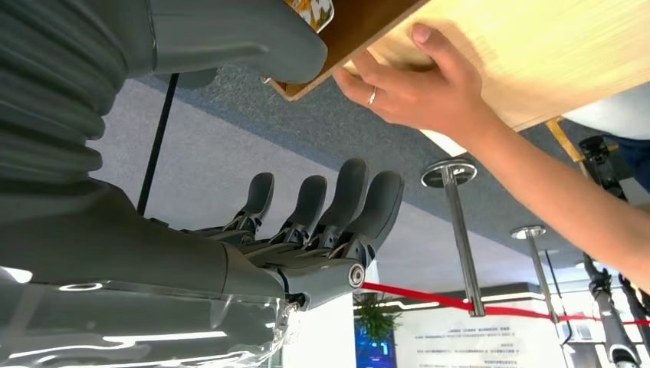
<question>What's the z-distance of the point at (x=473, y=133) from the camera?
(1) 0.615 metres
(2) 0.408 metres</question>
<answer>2</answer>
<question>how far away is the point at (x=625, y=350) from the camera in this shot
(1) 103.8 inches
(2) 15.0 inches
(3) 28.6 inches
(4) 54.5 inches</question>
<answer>4</answer>
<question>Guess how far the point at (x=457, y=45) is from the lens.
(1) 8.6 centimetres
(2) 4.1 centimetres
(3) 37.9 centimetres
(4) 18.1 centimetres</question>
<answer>3</answer>
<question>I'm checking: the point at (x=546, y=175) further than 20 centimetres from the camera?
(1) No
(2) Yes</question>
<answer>2</answer>
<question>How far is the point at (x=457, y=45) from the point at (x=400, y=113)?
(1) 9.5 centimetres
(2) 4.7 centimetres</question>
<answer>1</answer>
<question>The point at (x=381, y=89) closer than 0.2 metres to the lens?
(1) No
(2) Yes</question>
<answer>1</answer>
